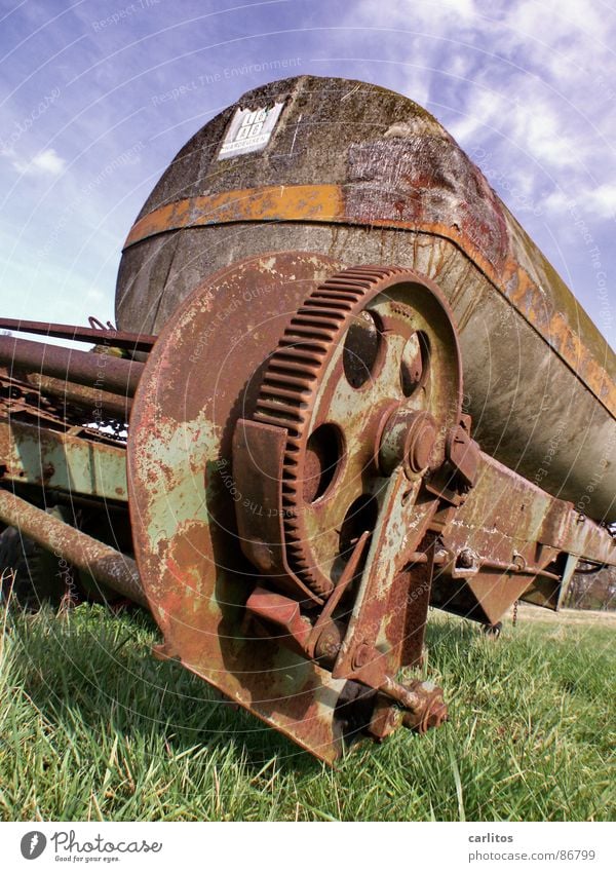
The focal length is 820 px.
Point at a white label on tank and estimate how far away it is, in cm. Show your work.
Pixel: (249, 130)
Edges: (219, 156), (282, 103)
Size in pixels = √((282 - 219)² + (156 - 103)²) = 82 px
Physical size ≈ 20.7 cm
Depth = focal length · physical size / size in pixels = 820 · 20.7 / 82 = 207.0 cm
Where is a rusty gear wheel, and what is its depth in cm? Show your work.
Pixel: (355, 402)
Edges: (303, 580), (398, 269)
Size in pixels = √((398 - 303)² + (580 - 269)²) = 325 px
Physical size ≈ 49.8 cm
Depth = focal length · physical size / size in pixels = 820 · 49.8 / 325 = 125.6 cm
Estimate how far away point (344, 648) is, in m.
1.159
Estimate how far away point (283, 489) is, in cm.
109.2
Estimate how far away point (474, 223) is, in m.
1.830
